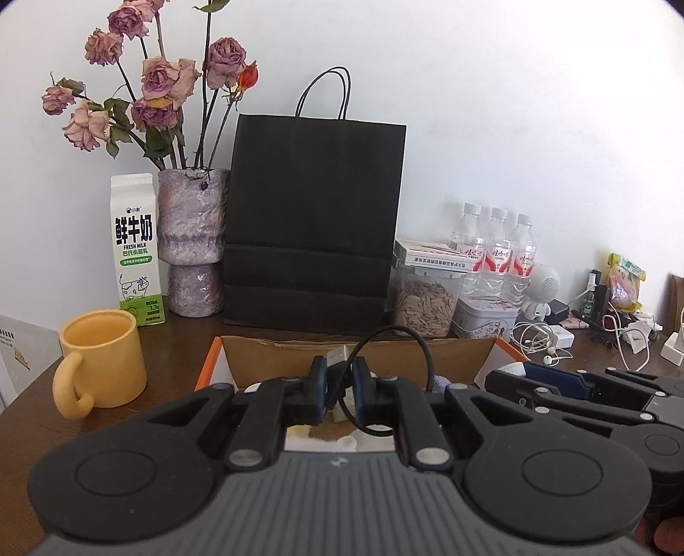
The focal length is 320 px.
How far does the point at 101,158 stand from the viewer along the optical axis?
1.592 feet

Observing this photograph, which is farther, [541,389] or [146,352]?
[146,352]

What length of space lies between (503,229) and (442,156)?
182 millimetres

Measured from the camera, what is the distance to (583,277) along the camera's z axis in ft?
2.046

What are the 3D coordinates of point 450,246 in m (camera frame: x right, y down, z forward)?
(0.206, -0.073, 0.569)

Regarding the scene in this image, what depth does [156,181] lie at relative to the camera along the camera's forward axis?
47.5cm

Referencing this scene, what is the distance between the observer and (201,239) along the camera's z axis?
17.53 inches

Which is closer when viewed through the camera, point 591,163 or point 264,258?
point 264,258

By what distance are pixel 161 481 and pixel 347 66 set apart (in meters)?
0.608

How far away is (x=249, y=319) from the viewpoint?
488mm

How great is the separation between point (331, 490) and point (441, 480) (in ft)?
0.070

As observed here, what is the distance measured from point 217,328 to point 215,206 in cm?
18.6

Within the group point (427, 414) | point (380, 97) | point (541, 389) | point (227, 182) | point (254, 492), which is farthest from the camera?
point (380, 97)

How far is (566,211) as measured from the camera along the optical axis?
1.879 ft

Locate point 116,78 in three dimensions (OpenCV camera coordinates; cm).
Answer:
(-46.1, -42.7, 43.1)

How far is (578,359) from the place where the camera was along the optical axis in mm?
450

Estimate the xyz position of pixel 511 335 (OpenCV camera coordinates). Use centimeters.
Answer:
(30.3, 8.9, 50.3)

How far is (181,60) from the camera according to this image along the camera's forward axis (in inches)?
11.78

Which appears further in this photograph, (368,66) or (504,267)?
(504,267)

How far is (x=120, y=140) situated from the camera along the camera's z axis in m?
0.348

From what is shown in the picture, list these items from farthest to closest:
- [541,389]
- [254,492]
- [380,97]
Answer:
[380,97] → [541,389] → [254,492]

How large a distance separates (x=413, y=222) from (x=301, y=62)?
363 millimetres

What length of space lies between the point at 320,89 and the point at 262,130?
0.151 meters
